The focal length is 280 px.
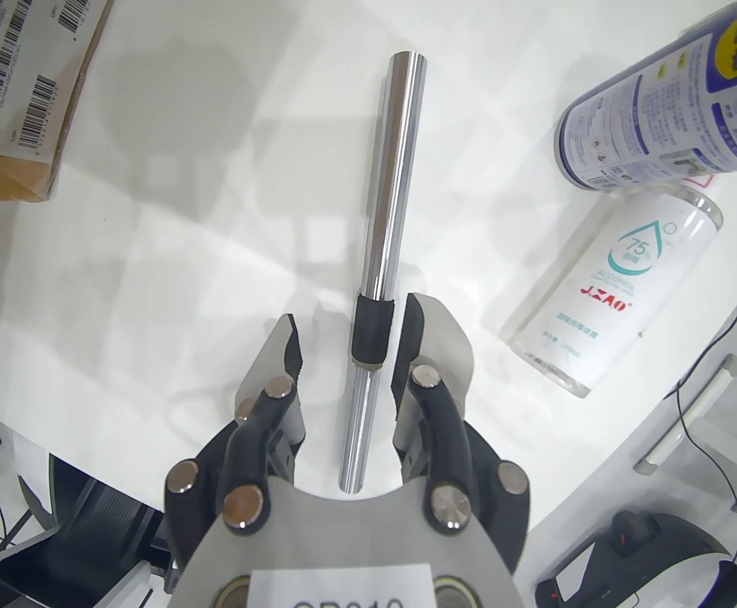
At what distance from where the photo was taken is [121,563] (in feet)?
1.584

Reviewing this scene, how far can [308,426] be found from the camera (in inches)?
6.92

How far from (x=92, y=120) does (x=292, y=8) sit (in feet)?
0.378

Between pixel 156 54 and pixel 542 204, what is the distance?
8.01 inches

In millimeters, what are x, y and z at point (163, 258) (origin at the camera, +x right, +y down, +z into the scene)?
(-107, -25, 151)

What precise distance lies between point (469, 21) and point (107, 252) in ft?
0.714

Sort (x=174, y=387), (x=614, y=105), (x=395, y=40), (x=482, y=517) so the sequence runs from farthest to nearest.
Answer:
(x=174, y=387) > (x=395, y=40) > (x=614, y=105) > (x=482, y=517)

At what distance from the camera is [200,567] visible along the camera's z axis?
0.054 metres

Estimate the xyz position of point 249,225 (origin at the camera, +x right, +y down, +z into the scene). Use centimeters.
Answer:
(-5.7, -4.0, 14.4)

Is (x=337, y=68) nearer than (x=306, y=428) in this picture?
Yes

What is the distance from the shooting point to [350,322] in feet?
0.513

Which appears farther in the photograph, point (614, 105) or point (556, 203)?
point (556, 203)

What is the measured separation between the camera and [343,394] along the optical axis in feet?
0.552

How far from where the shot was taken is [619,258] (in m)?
0.111

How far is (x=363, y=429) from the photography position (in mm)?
156

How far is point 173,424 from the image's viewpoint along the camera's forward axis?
179mm

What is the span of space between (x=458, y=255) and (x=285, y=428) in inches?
4.53

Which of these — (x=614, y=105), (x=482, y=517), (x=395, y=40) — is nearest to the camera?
(x=482, y=517)

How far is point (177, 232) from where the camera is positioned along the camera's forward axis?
14.7 centimetres

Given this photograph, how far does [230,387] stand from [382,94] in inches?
7.08

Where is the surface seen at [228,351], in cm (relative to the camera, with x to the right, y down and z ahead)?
(-7.6, 2.8, 16.4)

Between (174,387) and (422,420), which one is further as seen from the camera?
(174,387)

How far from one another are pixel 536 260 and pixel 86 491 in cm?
80.8
